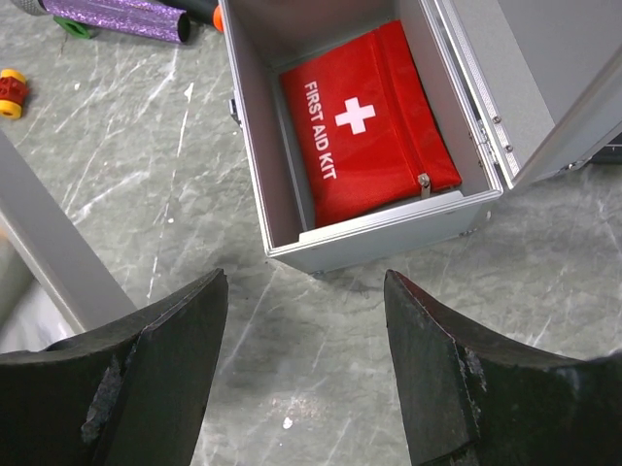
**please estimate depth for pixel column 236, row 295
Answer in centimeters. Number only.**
38.8

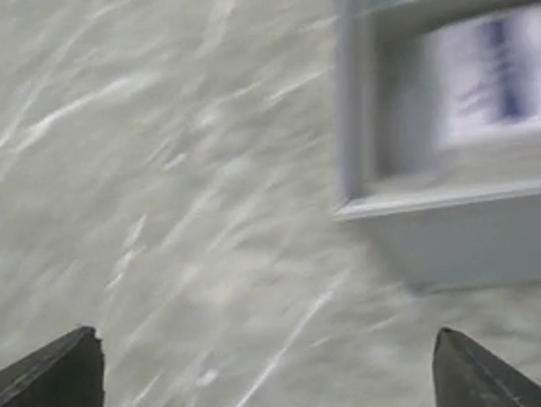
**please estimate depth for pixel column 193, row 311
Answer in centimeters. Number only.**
41.5

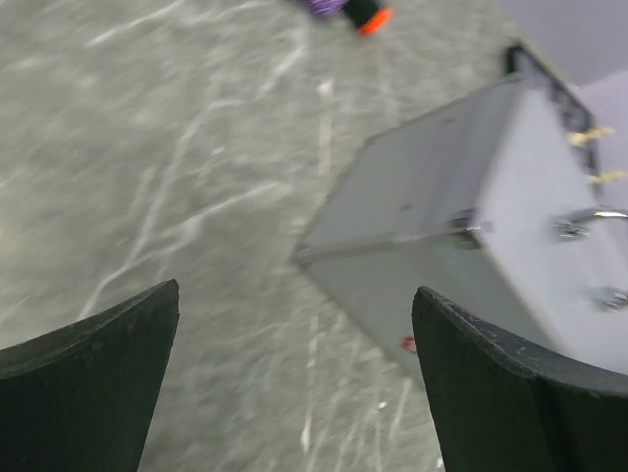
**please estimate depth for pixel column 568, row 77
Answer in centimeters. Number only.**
81.6

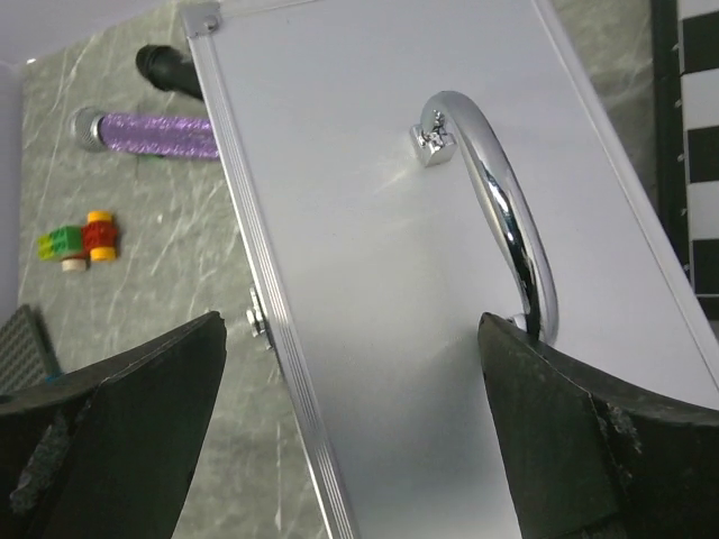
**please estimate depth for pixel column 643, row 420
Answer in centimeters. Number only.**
6.1

